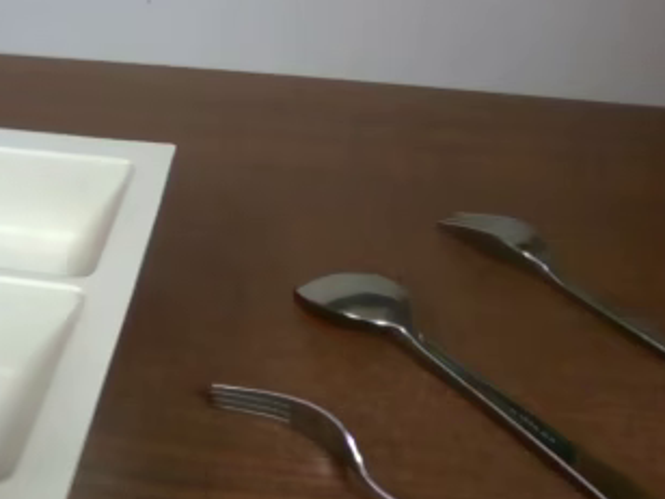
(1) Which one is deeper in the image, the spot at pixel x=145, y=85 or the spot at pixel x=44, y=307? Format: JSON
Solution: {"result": "spot at pixel x=145, y=85"}
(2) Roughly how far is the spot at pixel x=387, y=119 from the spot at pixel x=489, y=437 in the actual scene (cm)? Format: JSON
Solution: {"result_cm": 30.4}
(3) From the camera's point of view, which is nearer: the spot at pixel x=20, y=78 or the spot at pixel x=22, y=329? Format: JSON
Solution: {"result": "spot at pixel x=22, y=329"}
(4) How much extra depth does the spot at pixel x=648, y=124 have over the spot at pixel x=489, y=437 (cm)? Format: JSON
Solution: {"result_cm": 29.8}
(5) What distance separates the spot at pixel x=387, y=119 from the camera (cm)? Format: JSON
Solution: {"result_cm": 55.9}
